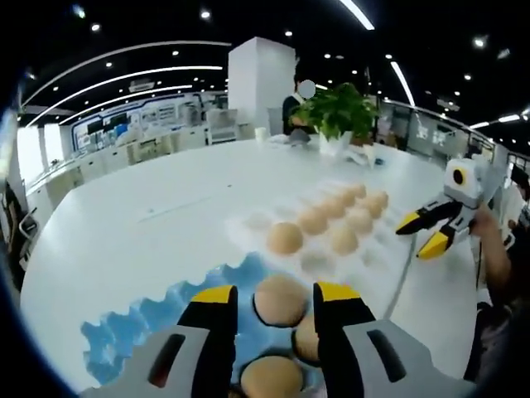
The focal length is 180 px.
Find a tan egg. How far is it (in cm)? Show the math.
Location: (286, 238)
Edges: (267, 238), (302, 238)
Apparent size = 302 - 267 = 35 px
Physical size ~ 4.0 cm
Distance from the camera = focal length * physical size / apparent size = 180 * 4.0 / 35 = 20.6 cm
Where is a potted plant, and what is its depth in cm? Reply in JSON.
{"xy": [341, 115], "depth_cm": 54.4}
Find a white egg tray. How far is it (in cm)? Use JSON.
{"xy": [374, 269], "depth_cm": 16.4}
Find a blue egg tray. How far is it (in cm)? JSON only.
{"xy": [150, 313], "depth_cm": 10.9}
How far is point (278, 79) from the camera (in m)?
2.77
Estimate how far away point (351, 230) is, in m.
0.20
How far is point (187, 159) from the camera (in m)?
0.67
